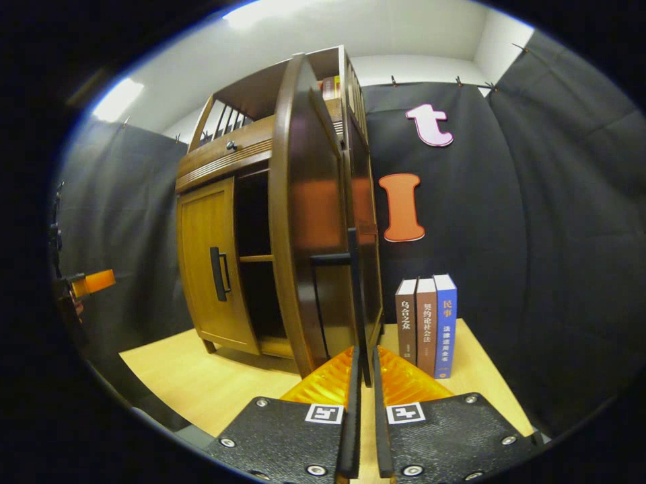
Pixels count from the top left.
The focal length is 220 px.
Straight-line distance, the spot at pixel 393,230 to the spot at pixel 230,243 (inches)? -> 24.4
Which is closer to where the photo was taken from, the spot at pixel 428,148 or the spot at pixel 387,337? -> spot at pixel 387,337
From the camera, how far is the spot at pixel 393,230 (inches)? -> 32.9
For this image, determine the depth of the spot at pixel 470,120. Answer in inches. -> 27.0
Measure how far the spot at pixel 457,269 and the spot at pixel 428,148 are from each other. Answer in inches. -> 24.4
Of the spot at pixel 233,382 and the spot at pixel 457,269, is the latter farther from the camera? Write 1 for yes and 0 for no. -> 1
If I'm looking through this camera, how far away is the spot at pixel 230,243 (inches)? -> 19.6
